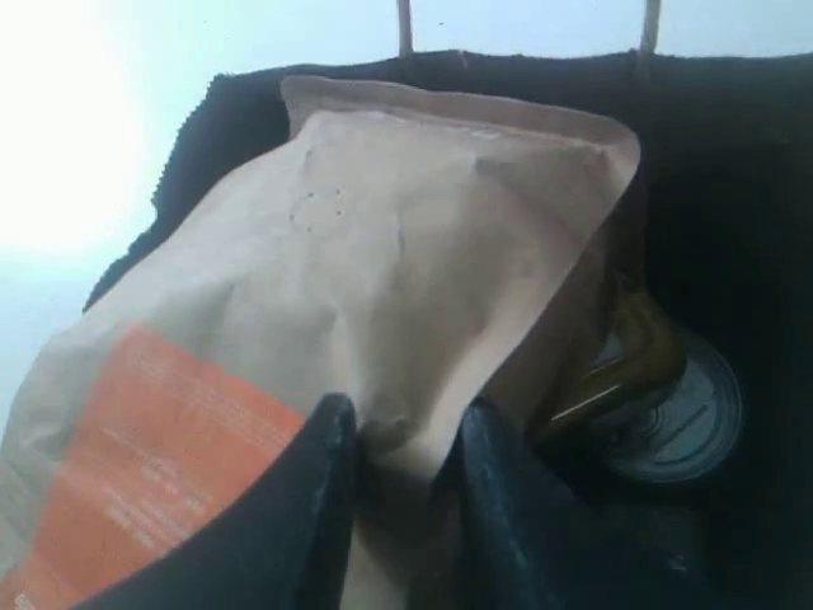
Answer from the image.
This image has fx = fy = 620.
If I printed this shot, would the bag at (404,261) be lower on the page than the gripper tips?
no
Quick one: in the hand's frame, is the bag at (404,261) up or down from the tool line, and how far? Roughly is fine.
up 3 centimeters
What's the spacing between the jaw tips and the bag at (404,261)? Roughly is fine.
4 centimeters
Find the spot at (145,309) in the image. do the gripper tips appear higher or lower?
lower
